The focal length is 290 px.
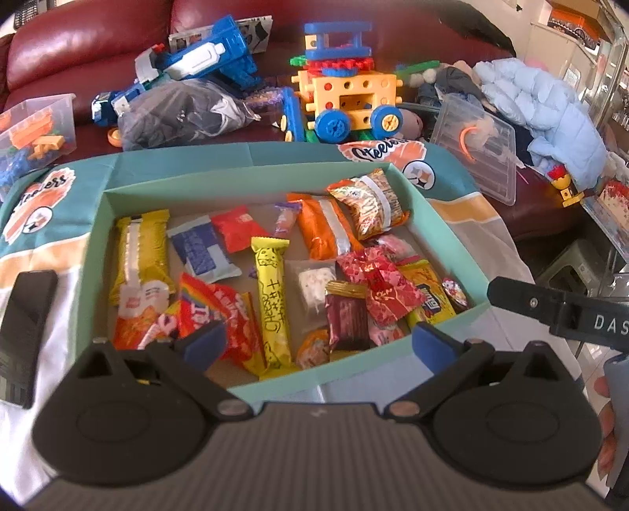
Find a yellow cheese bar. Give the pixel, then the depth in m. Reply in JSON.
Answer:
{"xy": [273, 298], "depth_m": 0.243}

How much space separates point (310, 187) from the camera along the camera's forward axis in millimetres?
363

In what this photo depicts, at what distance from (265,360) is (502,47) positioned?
5.420 ft

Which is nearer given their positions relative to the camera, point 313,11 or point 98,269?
point 98,269

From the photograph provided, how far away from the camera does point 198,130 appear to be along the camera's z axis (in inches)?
20.15

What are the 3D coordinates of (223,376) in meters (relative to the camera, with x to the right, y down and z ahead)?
(-0.076, 0.099, 0.211)

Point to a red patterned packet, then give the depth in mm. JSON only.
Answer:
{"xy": [383, 291], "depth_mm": 278}

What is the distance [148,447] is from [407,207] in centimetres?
37.9

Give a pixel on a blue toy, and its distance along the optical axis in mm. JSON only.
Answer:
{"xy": [196, 66], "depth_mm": 547}

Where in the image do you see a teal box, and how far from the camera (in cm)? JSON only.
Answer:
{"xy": [274, 179], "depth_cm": 33.9}

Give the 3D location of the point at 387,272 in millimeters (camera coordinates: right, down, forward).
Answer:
(67, 19, 278)

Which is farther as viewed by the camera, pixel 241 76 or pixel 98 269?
pixel 241 76

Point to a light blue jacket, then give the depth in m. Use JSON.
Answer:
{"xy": [550, 114], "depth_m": 0.702}

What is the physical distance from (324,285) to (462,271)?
0.159m

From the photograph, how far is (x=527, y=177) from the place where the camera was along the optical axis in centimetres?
80.1

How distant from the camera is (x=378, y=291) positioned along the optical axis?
27.8 centimetres

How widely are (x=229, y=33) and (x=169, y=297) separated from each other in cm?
62.8

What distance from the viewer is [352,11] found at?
2.441 feet

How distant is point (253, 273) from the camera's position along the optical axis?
28.6cm

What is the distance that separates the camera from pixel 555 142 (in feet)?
2.419

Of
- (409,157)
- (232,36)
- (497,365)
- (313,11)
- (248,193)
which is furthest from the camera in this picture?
(313,11)

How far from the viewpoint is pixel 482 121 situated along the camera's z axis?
80.1 centimetres
